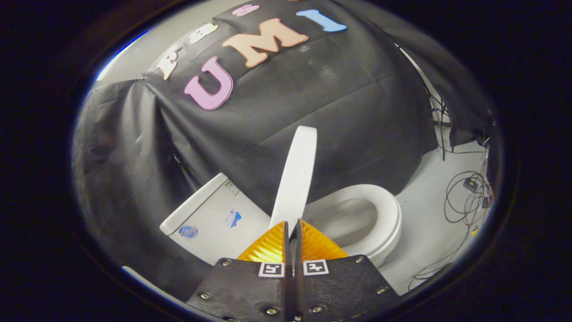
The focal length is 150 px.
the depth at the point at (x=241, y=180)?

0.831 m.

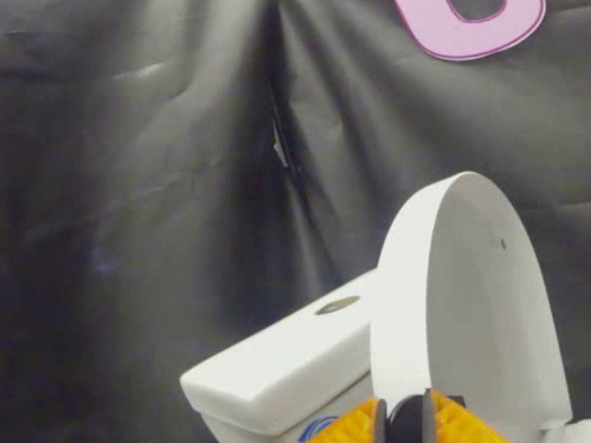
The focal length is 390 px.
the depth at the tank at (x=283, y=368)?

0.231 m.

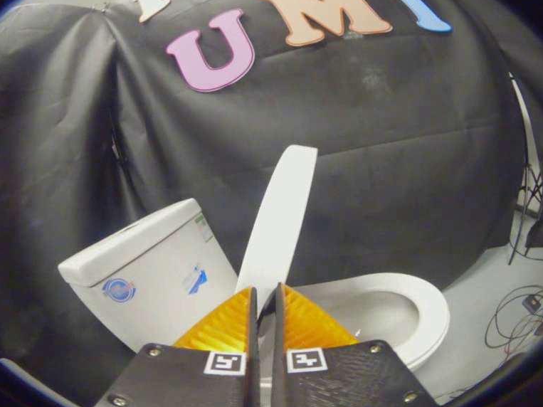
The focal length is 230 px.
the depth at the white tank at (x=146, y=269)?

0.312 m.

